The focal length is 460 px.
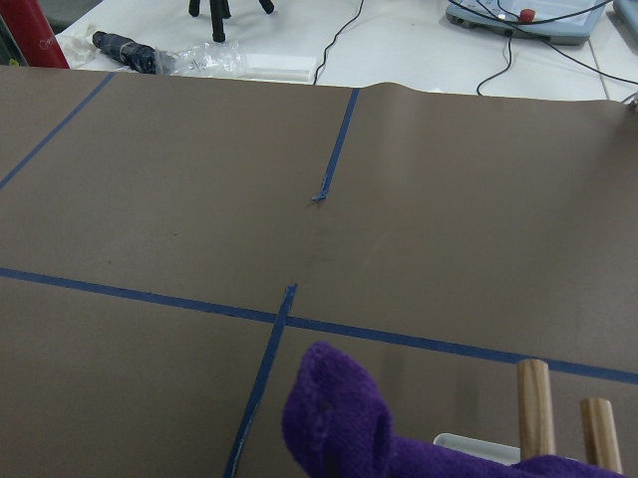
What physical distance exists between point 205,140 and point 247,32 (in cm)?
55.1

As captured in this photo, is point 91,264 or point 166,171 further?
point 166,171

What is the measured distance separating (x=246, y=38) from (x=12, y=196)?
25.56 inches

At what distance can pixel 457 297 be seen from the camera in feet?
1.402

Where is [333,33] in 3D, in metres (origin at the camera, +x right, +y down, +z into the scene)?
(0.031, -0.459, 1.019)

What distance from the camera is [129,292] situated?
45.4 centimetres

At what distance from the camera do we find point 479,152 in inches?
22.10

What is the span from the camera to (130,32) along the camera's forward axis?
104.9cm

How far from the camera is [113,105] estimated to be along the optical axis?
686 mm

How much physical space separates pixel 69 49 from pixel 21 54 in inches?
7.68

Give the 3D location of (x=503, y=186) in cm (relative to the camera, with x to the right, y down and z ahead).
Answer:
(20.7, -6.2, 52.1)

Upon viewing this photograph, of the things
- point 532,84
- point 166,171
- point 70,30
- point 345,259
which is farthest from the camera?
point 70,30

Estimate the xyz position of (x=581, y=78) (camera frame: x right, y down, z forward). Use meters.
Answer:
(0.480, -0.300, 0.846)

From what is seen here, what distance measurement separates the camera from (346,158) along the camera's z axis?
0.570m

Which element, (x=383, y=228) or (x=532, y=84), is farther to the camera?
(x=532, y=84)

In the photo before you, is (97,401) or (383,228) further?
(383,228)

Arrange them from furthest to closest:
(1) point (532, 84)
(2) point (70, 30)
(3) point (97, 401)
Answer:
1. (2) point (70, 30)
2. (1) point (532, 84)
3. (3) point (97, 401)

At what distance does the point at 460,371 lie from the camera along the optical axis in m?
0.379

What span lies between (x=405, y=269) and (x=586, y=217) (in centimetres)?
20.4

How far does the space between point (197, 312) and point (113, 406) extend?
104mm

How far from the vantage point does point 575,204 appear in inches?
19.49

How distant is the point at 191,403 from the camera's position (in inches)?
14.78

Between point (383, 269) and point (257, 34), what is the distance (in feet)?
2.587
